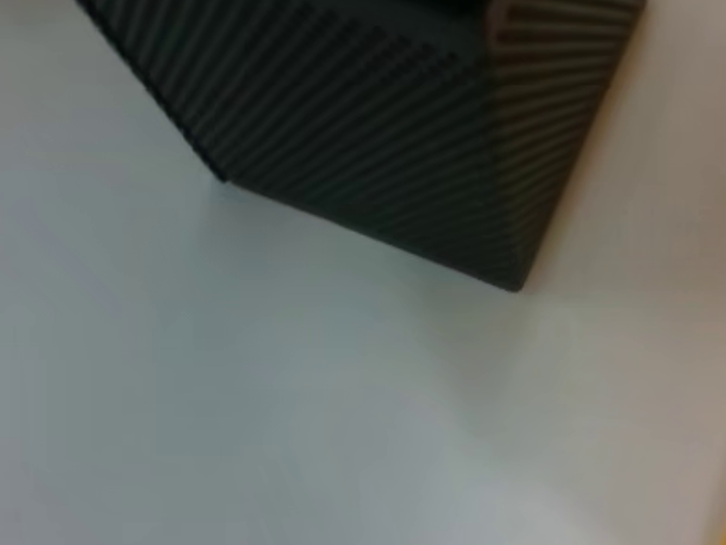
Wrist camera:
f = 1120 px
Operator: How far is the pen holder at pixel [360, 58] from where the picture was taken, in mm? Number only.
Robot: 149
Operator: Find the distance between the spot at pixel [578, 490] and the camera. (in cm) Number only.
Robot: 21.1
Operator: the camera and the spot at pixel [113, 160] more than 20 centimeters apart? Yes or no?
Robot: yes
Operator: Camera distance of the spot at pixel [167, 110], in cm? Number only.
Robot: 20.4
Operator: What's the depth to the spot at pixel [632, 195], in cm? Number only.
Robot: 22.7
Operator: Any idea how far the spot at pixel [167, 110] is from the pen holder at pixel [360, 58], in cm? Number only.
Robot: 6.5
